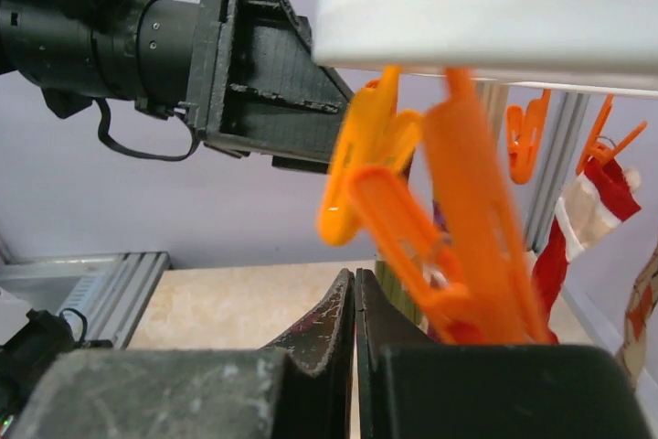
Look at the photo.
**Question:** How far is the sock at x=595, y=203 in front of your fingers, counting only the direction they point in m? Return JSON.
**Answer:** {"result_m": 0.112}

**Question:** L/R offset to the sock at x=595, y=203 from the tips in m? Return JSON. Positive means left.
**Answer:** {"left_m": -0.168}

